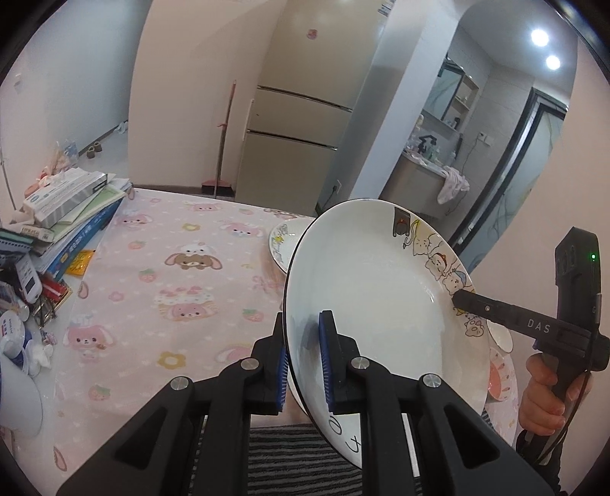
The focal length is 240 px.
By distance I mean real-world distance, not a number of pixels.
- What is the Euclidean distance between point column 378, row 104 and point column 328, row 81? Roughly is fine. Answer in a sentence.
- Point column 378, row 104 and point column 328, row 81 sit about 49cm from each other.
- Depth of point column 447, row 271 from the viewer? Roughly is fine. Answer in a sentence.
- Point column 447, row 271 sits 20cm from the camera.
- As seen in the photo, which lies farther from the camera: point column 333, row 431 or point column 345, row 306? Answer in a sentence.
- Of the pair point column 333, row 431 and point column 345, row 306, the one farther out is point column 345, row 306.
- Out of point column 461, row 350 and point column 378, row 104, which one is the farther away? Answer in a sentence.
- Of point column 461, row 350 and point column 378, row 104, the more distant from the viewpoint is point column 378, row 104.
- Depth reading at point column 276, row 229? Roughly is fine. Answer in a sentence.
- Relative to the camera, point column 276, row 229 sits at a depth of 45cm.
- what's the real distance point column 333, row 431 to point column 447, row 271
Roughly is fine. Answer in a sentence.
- The straight-line distance between point column 333, row 431 and point column 447, row 271 is 18cm.
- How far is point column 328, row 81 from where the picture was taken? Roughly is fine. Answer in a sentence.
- From the lens, point column 328, row 81 is about 94cm away.
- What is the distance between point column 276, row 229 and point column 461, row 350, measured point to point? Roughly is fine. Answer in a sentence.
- Measured point to point, point column 276, row 229 and point column 461, row 350 are 37cm apart.
